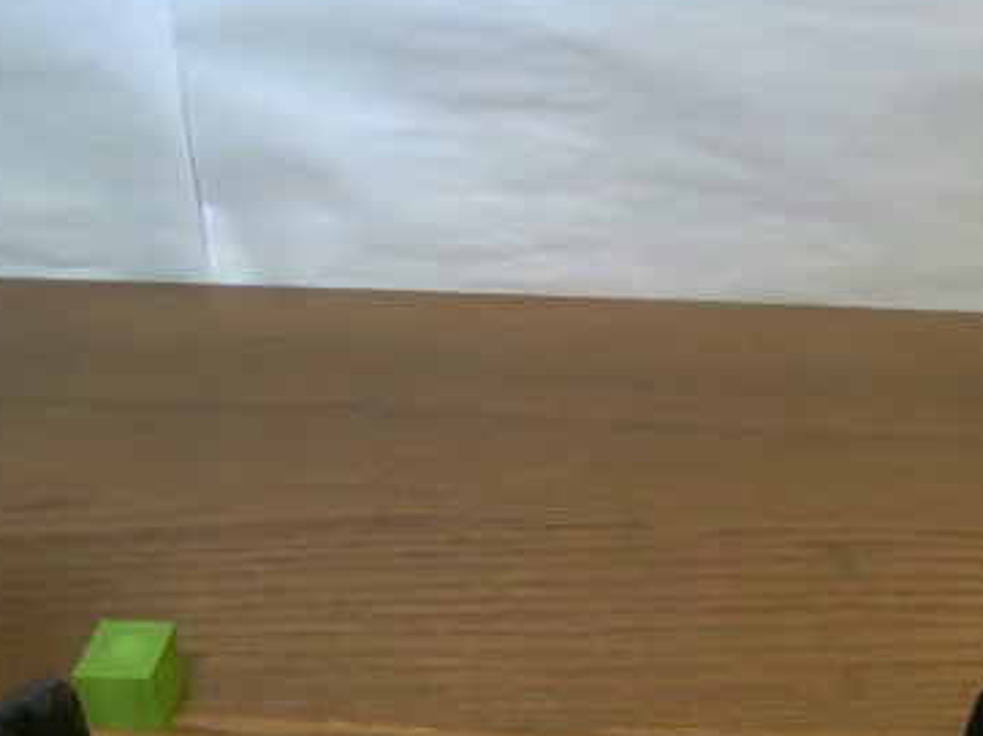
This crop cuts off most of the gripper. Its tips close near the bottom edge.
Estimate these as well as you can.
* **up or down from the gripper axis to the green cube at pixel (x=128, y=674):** down
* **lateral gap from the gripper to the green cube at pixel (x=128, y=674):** left: 13.3 centimetres
